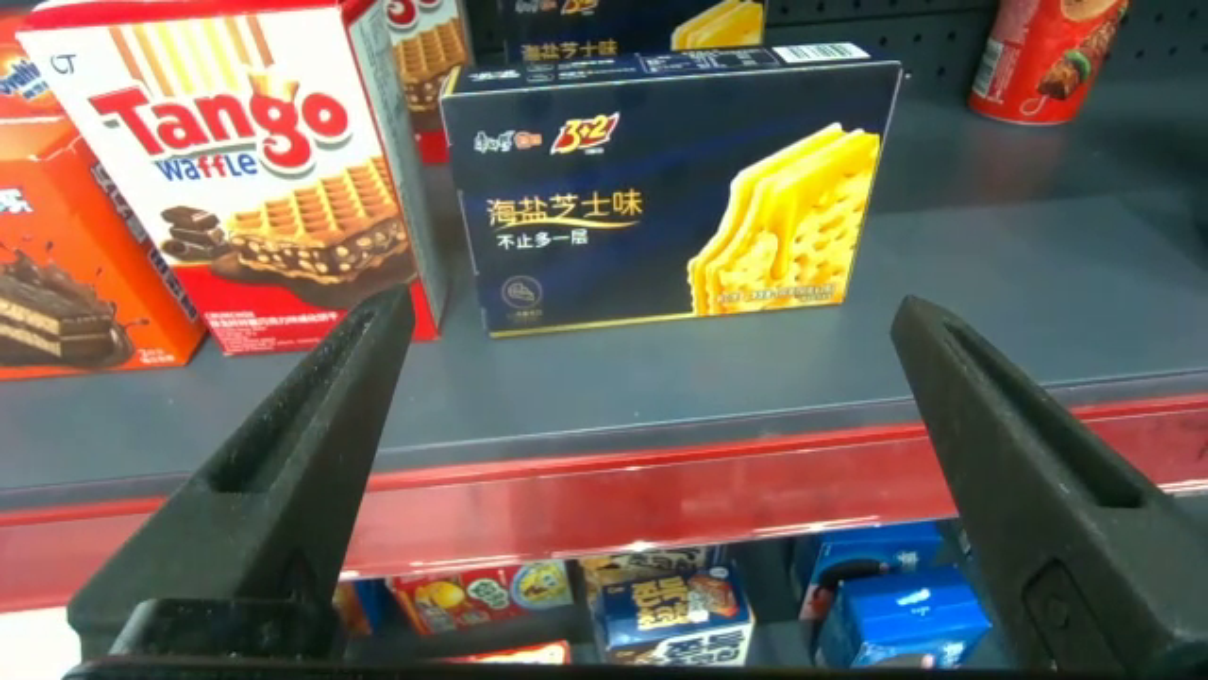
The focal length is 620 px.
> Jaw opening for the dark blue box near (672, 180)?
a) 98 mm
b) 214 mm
a
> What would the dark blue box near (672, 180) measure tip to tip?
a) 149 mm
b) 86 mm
a
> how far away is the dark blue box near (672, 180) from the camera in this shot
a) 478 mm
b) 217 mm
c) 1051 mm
b
